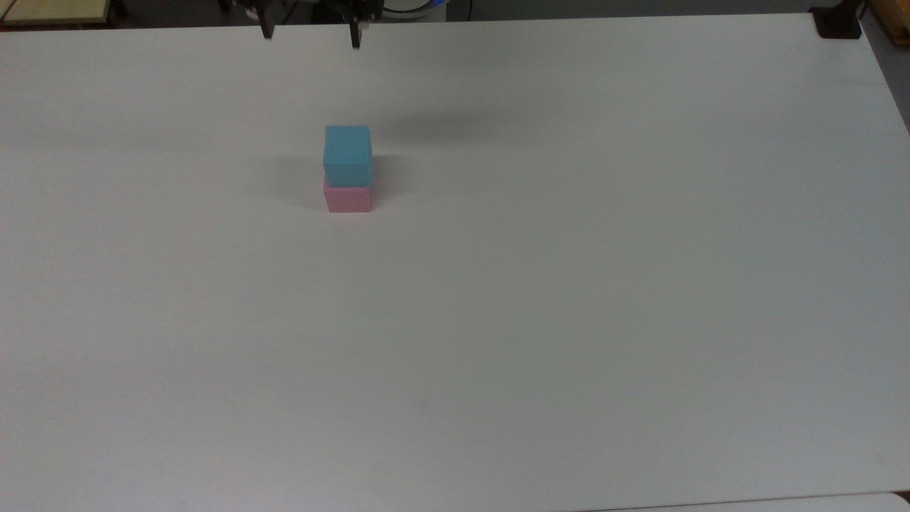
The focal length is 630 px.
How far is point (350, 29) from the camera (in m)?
0.64
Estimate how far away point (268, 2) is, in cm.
61.2
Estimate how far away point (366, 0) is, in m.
0.60
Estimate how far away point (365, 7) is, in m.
0.61
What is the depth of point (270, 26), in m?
0.67
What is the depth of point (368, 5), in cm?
61.0
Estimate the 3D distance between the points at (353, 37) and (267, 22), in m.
0.09
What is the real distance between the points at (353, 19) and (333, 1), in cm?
3.0
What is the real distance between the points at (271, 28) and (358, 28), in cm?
9.9
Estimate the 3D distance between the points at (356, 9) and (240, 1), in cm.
11.4
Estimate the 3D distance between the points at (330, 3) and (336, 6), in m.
0.006
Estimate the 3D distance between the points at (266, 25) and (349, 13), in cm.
9.5
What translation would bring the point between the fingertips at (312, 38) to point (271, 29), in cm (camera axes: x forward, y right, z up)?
-0.2, -4.3, 0.8
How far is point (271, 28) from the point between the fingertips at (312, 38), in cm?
4.4
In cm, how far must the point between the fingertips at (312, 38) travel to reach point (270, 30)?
4.4
